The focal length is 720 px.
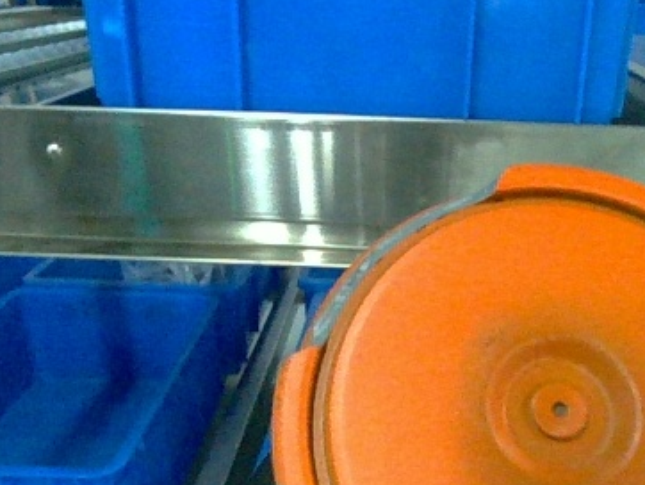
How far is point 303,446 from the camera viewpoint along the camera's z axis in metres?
0.067

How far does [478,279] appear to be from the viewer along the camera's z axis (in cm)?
6.6

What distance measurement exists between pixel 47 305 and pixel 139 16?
0.803 metres

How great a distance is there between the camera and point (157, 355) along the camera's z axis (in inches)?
44.72

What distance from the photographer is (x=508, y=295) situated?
65 millimetres

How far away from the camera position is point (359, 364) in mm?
66

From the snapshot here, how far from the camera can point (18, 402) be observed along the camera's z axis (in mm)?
1113

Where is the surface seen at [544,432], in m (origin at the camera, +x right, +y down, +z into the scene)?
(0.020, 0.017, 0.063)

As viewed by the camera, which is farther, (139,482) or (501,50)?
(139,482)

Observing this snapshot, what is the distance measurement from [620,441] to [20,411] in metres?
1.154

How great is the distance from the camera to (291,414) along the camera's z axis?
0.222ft

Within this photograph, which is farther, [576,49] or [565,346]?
[576,49]

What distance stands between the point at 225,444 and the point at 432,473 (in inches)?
38.69

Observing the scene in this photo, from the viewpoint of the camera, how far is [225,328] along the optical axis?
1142 mm

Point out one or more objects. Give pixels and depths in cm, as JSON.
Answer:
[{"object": "orange cap", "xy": [569, 418], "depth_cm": 6.3}]

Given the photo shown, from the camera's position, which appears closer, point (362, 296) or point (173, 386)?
point (362, 296)

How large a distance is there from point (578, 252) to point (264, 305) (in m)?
1.313

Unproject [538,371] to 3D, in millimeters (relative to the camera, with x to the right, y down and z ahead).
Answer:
(20, 12, 63)
